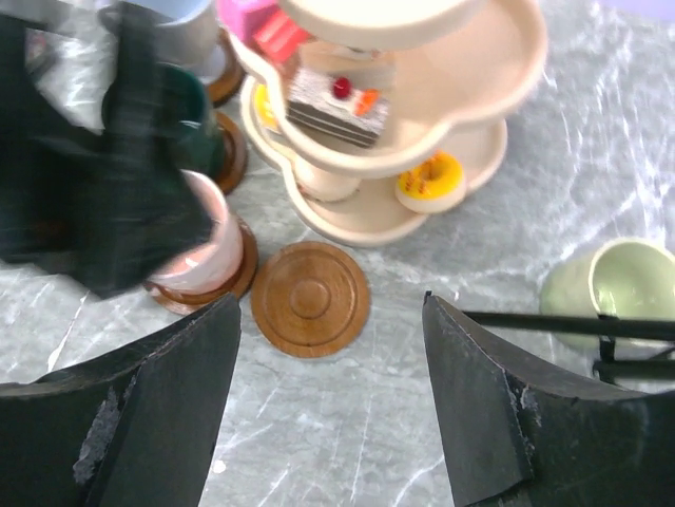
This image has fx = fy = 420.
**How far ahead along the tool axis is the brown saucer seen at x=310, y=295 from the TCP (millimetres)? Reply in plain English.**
137 millimeters forward.

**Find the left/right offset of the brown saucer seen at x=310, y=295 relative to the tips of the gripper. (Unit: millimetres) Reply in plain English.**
Around 29 millimeters to the left.

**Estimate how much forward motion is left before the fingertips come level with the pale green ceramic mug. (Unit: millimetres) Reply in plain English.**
I'd say 149 millimeters.

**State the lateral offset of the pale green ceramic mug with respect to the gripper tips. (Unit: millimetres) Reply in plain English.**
My estimate is 268 millimeters to the right.

